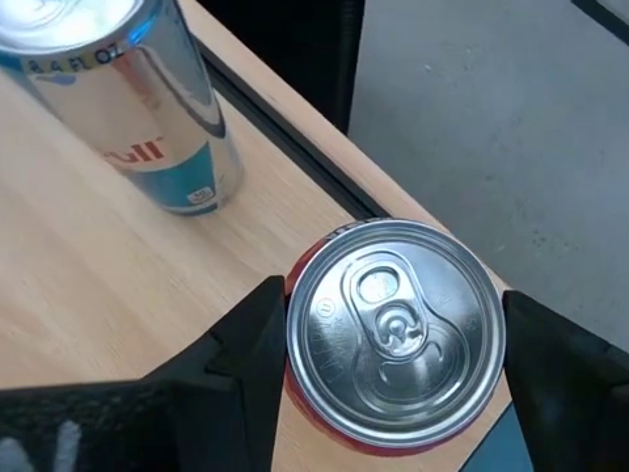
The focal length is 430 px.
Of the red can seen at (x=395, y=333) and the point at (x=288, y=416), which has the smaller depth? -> red can seen at (x=395, y=333)
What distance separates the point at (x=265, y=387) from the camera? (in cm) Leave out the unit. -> 7.7
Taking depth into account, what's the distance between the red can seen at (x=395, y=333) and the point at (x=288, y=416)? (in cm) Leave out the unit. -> 12.1
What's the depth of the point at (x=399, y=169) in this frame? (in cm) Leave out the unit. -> 109.5
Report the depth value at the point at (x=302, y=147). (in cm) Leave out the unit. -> 21.6
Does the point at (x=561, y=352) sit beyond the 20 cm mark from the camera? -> no
